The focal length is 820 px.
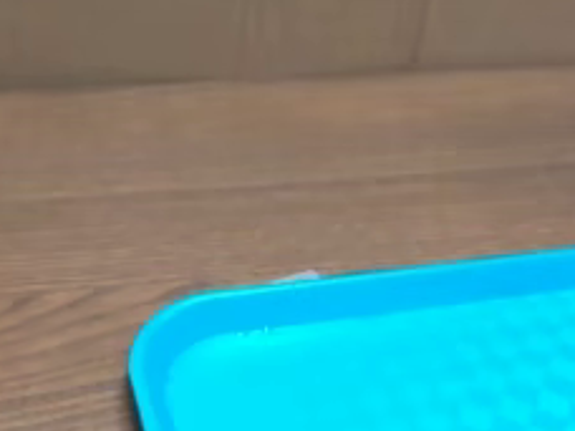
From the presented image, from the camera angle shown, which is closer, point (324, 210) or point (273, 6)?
point (324, 210)

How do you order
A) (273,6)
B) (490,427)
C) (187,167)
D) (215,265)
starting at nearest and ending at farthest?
(490,427) → (215,265) → (187,167) → (273,6)

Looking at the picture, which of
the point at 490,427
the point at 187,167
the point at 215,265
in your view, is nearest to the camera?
the point at 490,427

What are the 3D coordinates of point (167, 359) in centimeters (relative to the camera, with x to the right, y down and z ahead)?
(-5.2, 6.1, 34.6)

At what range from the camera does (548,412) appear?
0.355 metres

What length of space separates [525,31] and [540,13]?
17mm

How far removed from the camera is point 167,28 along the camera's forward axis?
1.951 ft

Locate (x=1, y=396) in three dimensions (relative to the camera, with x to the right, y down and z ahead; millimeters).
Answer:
(-117, 75, 322)

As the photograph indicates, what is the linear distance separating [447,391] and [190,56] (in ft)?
1.139

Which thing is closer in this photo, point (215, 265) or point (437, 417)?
point (437, 417)

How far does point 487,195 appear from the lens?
510 mm

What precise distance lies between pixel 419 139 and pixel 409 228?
4.47 inches

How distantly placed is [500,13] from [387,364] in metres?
0.395

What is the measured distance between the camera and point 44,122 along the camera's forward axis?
0.539 metres

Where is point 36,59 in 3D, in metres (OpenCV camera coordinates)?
(-0.184, -0.115, 0.579)

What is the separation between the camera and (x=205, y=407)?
331 millimetres

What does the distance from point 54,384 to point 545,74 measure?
19.60 inches

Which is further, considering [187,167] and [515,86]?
[515,86]

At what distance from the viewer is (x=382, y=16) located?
2.102 feet

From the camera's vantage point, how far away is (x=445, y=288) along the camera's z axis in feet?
1.338

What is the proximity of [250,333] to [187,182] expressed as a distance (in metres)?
0.145

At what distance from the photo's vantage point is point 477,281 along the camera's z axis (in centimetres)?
41.4

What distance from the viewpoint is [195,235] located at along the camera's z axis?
442 mm
